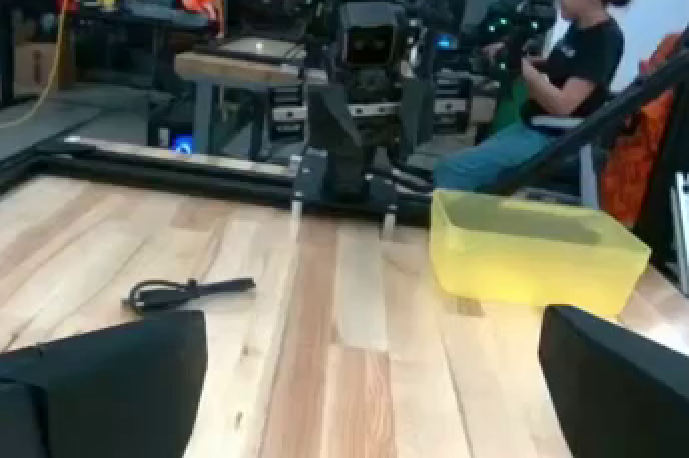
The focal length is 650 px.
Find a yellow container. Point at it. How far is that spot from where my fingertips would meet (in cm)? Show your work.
Where the fingertips would meet: at (370, 337), depth ≈ 11.0 cm
Yellow container: at (519, 251), depth ≈ 58.0 cm
Forward = object depth − fingertip depth = 58.0 − 11.0 = 47.0 cm
Right of the fingertips ≈ 17.7 cm
Down from the fingertips ≈ 0.5 cm
Straight-line distance = √(forward² + right² + down²) = √(47.0² + 17.7² + 0.5²) = 50.2 cm
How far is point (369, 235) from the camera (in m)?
0.73
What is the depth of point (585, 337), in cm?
8.9
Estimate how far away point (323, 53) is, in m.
0.61
